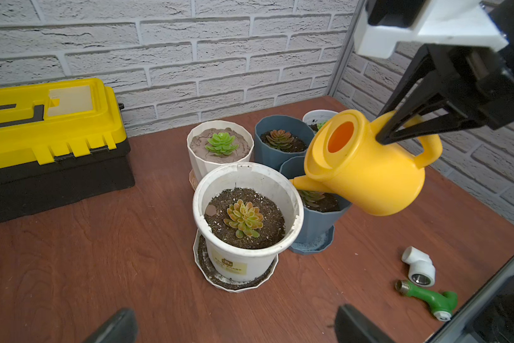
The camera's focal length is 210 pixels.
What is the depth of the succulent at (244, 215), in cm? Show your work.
True span: about 5.9 cm
Opposite edges: (238, 238), (249, 202)
Apparent span = sqrt((249 - 238)^2 + (238 - 202)^2) = 38 px
Distance = focal length * true span / apparent span = 210 * 5.9 / 38 = 32.6 cm
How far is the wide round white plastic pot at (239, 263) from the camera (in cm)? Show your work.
True span: about 15.9 cm
Opposite edges: (203, 236), (300, 197)
Apparent span = sqrt((300 - 203)^2 + (236 - 197)^2) = 105 px
Distance = focal length * true span / apparent span = 210 * 15.9 / 105 = 31.8 cm
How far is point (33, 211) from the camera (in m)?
0.430
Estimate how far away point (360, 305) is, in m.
0.377
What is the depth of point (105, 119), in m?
0.376
